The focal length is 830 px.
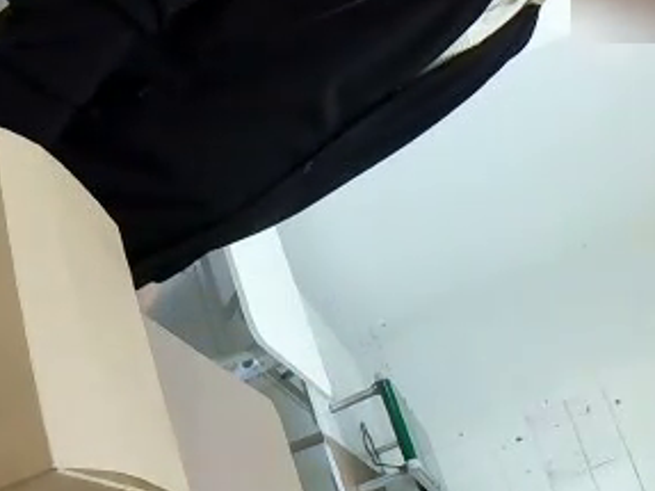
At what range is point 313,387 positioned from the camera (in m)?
2.082

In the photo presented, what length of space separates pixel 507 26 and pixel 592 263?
3372mm

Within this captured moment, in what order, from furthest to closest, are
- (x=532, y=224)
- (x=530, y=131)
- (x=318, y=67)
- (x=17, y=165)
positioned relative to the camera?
(x=532, y=224) > (x=530, y=131) > (x=318, y=67) > (x=17, y=165)

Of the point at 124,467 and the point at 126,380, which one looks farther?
the point at 126,380

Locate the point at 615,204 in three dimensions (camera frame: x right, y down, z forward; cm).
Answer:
(134.3, -22.0, 373.9)

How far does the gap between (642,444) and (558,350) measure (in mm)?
596

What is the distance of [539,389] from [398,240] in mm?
939

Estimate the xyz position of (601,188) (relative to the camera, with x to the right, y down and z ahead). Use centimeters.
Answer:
(124.3, -28.4, 364.6)

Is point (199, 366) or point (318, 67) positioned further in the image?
point (199, 366)

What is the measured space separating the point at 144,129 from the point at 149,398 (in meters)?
0.275

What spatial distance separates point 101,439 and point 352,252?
10.700ft

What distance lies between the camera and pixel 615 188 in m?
3.663

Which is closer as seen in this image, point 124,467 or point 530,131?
point 124,467

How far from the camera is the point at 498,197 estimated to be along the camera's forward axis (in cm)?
360.3

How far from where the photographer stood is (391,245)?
3729mm

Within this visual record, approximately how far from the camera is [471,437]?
143.89 inches

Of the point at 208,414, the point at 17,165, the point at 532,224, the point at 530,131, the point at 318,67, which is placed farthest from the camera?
the point at 532,224

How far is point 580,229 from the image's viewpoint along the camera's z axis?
382.3cm

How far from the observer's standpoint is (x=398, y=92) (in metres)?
0.775

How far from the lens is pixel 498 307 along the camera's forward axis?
3935mm

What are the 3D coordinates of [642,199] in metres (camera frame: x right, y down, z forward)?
(1.484, -0.248, 3.739)

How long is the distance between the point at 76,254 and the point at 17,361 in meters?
0.130

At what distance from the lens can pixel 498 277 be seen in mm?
3987
